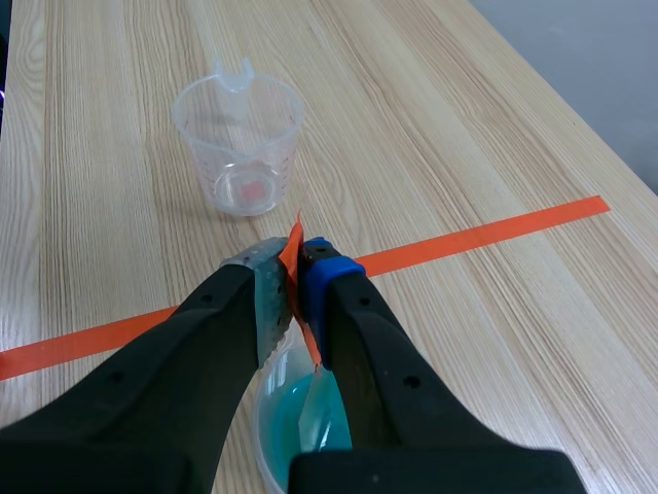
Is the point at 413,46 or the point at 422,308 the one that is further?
the point at 413,46

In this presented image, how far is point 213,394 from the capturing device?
86mm

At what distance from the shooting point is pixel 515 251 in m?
0.358

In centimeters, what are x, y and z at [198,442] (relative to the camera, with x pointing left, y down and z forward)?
(2.7, 3.9, 8.0)

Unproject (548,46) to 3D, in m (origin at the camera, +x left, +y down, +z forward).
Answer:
(-0.422, -0.392, 0.786)

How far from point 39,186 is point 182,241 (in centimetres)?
14.0

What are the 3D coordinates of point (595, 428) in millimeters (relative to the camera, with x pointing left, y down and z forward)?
(-185, 131, 282)

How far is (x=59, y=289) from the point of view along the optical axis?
296 mm

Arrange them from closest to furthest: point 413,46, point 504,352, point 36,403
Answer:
point 36,403
point 504,352
point 413,46

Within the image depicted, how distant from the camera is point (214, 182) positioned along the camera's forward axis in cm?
30.9

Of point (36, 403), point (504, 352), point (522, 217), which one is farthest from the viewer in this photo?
point (522, 217)

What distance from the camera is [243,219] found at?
0.345 m

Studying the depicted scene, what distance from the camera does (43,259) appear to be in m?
0.307

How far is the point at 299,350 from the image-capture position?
0.288 meters

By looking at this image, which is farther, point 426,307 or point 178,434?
point 426,307

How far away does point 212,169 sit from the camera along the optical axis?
0.292 meters

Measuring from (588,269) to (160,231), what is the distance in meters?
0.373

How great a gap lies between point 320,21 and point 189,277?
0.395m

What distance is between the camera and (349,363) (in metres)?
0.087

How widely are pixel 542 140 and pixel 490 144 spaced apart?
0.064 metres

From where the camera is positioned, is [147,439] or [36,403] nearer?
[147,439]

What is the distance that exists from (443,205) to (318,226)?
0.399ft
